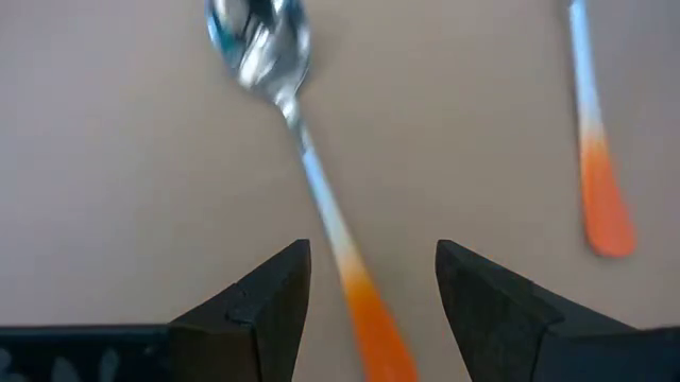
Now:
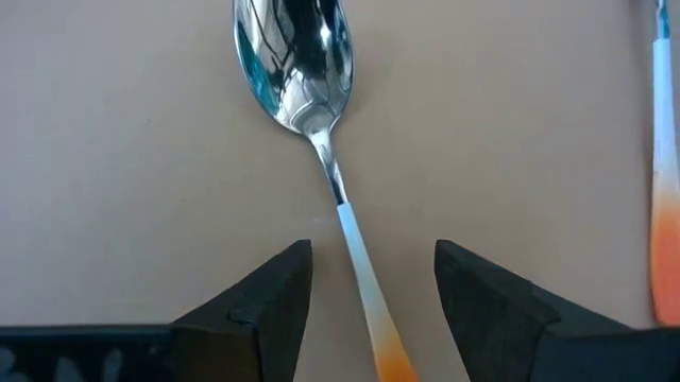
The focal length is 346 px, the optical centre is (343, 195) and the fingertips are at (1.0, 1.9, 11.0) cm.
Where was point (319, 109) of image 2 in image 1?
[280, 74]
